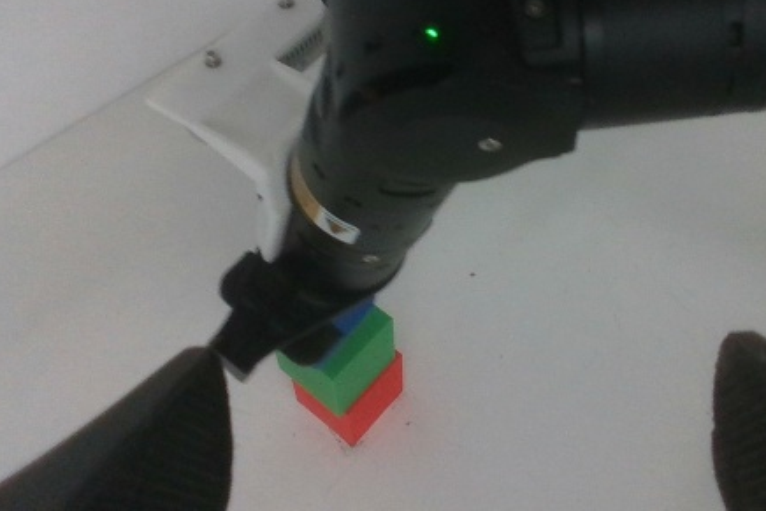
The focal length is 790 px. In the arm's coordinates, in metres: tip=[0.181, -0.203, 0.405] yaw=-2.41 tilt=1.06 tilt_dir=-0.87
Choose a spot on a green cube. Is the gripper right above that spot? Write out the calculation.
Green cube: at (336, 380)
Going straight down, the gripper lands: below the picture
Gap right in the picture: about -0.056 m
Gap up in the picture: about 0.146 m
Picture right, in the arm's axes = (cos(yaw), sin(yaw)) = (cos(-2.41), sin(-2.41)) = (-0.744, -0.668)
Picture up, in the arm's axes = (-sin(yaw), cos(yaw)) = (0.668, -0.744)
Move = gap right * picture right + gap up * picture up = -0.056 * (-0.744, -0.668) + 0.146 * (0.668, -0.744) = (0.139, -0.071) m
Goal = tip + move = (0.181, -0.203) + (0.139, -0.071) = (0.320, -0.274) m
Distance to move = sqrt(0.139^2 + (-0.071)^2) = 0.156 m
Lined up (within 0.02 m)? 0.156 >= 0.02, so no
